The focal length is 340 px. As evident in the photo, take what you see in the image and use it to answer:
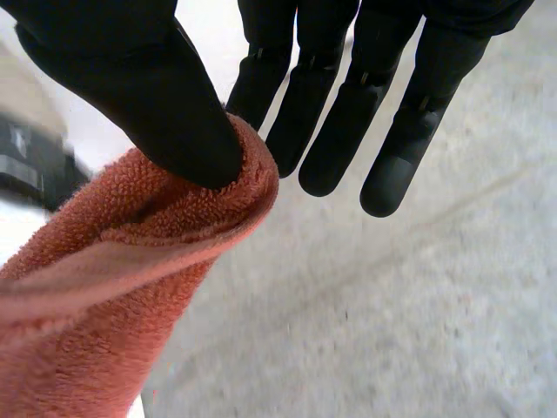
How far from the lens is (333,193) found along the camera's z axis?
0.762 metres

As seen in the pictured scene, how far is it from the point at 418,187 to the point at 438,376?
35.8 cm

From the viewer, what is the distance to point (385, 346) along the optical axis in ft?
1.957

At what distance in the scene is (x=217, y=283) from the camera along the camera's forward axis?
2.406ft

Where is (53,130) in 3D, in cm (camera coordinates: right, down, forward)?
(-47.9, -16.4, 73.4)

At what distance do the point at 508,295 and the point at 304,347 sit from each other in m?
0.366

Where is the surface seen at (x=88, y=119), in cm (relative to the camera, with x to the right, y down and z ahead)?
(-45.9, -21.2, 83.5)

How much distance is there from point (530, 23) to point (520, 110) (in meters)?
0.275

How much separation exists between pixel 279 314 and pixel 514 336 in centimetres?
39.9

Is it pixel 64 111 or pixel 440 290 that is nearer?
pixel 440 290

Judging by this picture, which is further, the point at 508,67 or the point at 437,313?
the point at 508,67

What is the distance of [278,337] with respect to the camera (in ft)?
2.132

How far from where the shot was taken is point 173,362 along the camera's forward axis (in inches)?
26.72

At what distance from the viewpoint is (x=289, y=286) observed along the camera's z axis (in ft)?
2.264

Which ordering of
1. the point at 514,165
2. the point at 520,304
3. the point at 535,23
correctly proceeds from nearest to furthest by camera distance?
1. the point at 520,304
2. the point at 514,165
3. the point at 535,23

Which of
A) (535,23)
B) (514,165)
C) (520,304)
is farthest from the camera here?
(535,23)

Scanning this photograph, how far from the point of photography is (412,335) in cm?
59.3

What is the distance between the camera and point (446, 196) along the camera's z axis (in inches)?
27.27

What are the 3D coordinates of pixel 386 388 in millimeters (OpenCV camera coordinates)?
(185, 304, 567)

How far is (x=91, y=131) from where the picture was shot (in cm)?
86.2

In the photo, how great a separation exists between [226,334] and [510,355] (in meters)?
0.492

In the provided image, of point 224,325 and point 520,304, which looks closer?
point 520,304

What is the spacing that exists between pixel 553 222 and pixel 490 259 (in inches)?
5.28
